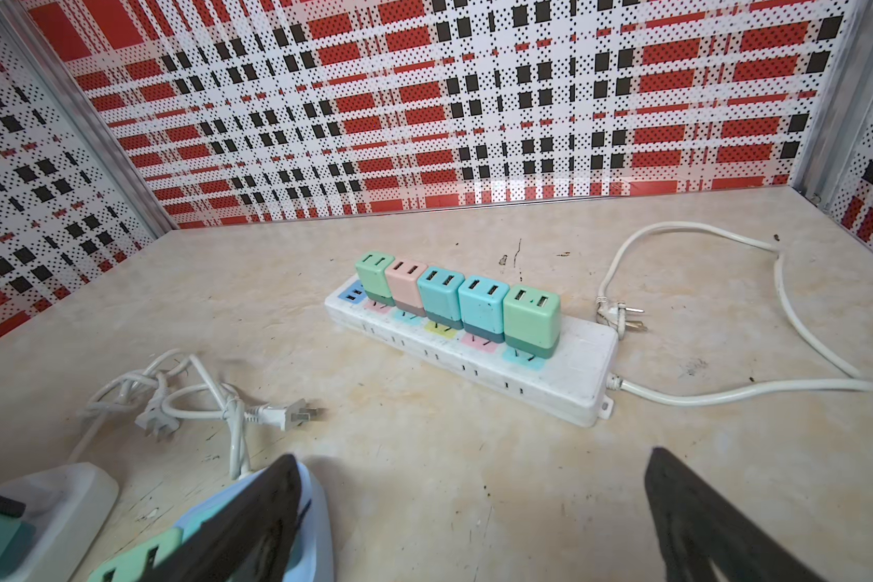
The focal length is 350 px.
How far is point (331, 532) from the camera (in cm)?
23.4
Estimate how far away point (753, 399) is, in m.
0.259
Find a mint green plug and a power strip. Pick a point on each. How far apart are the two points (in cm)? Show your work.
Mint green plug: at (532, 307), depth ≈ 25.9 cm
Power strip: at (560, 383), depth ≈ 25.9 cm
Offset in the image plane ≈ 5.7 cm
Depth offset = 25.9 − 25.9 = 0.0 cm
Total distance = √(offset in the image plane² + depth offset²) = √(5.7² + 0.0²) = 5.7 cm
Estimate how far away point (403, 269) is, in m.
0.330
